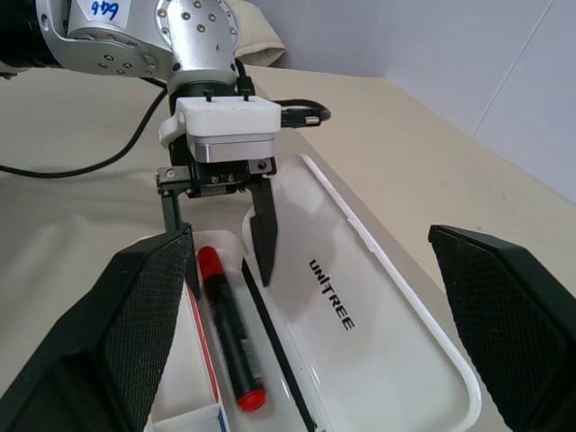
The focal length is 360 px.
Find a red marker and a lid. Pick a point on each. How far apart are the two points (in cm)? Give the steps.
Red marker: pixel (243, 369), depth ≈ 21.7 cm
Lid: pixel (376, 366), depth ≈ 20.1 cm
Difference across the image ≈ 7.8 cm
Depth difference = 21.7 - 20.1 = 1.6 cm
Total distance = √(difference across the image² + depth difference²) = √(7.8² + 1.6²) = 8.0 cm
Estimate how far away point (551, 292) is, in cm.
6.3
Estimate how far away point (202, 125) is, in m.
0.175
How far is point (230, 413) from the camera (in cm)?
20.8
